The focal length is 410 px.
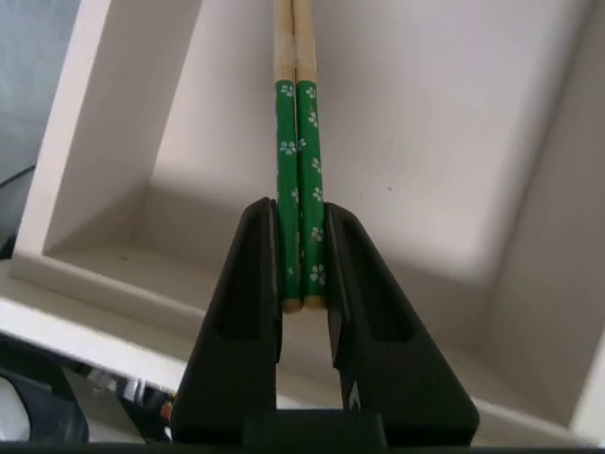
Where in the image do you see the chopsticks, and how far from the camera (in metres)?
(295, 150), 0.149 metres

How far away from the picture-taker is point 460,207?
1.236 ft

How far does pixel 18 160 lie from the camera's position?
0.734m

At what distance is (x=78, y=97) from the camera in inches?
9.24

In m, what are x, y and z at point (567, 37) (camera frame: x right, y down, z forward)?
(0.225, -0.161, 0.366)

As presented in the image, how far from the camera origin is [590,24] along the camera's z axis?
0.348 m

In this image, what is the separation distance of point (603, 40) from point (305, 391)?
1.109ft

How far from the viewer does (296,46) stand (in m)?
0.170

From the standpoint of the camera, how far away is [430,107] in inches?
14.73

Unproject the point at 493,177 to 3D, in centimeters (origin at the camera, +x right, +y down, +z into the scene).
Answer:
(16.7, -4.4, 37.6)

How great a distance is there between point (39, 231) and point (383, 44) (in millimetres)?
314

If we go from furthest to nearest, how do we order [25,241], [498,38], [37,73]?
[37,73] → [498,38] → [25,241]

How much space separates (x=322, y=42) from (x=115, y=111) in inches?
7.61

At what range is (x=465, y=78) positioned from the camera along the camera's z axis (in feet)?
1.219

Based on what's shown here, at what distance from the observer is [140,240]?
0.374m

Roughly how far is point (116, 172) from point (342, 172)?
0.193 meters

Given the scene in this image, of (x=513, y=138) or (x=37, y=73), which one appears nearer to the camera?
(x=513, y=138)

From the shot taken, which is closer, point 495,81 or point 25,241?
point 25,241
